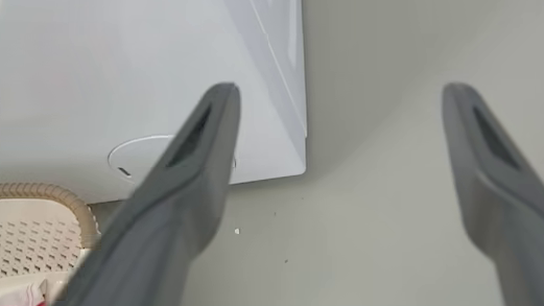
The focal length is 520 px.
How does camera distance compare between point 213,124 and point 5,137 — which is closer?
point 213,124

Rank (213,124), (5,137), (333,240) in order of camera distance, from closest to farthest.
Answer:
(213,124), (5,137), (333,240)

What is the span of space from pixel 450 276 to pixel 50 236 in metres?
0.367

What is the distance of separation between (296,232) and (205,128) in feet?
1.452

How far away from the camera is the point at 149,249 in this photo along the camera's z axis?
0.078 meters

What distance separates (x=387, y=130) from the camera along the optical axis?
55.7 cm

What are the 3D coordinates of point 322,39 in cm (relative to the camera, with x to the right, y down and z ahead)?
(6.4, -14.7, 64.8)

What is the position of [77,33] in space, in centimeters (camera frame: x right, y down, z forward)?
(-12.6, -7.8, 34.0)

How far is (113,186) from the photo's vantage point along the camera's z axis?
537 mm

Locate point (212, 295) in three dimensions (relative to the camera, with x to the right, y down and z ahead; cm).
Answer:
(-5.5, 13.3, 52.8)

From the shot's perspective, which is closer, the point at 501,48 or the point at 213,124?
the point at 213,124

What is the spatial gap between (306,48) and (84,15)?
0.361 meters

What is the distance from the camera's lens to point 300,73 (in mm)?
575

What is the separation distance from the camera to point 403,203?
0.514 m

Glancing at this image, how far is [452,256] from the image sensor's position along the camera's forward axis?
476 mm

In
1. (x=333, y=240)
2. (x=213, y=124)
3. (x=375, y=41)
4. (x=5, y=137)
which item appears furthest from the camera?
(x=375, y=41)

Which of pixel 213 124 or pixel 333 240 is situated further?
pixel 333 240

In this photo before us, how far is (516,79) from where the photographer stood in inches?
21.24

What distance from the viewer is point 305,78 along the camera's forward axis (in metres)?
0.624

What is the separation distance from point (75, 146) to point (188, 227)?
0.411 meters

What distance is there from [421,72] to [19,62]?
1.338ft

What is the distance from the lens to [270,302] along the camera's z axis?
50.8 centimetres

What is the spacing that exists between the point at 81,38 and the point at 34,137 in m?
0.144
